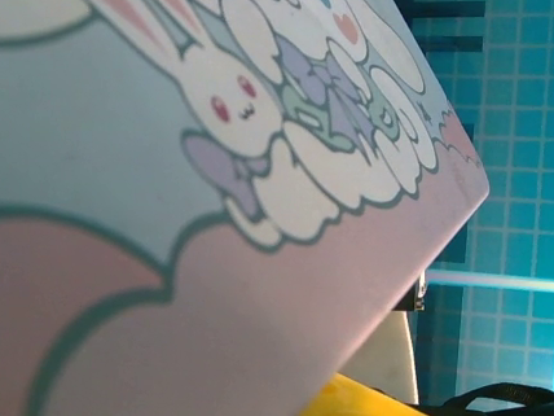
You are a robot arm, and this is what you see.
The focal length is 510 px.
Query: What's the depth to the surface at (372,359)? Reply in plain English.
Result: 211 mm or so.
Query: I'd like the distance from the camera to the surface at (509,377). Reply in plain English.
Result: Its depth is about 648 mm.
Query: Is the surface at (509,178) more remote from the camera than the surface at (344,390)?
Result: Yes
Query: Which is nearer in depth, the surface at (530,404) or the blue wall at (522,152)? Reply in plain English.
Result: I'd say the surface at (530,404).
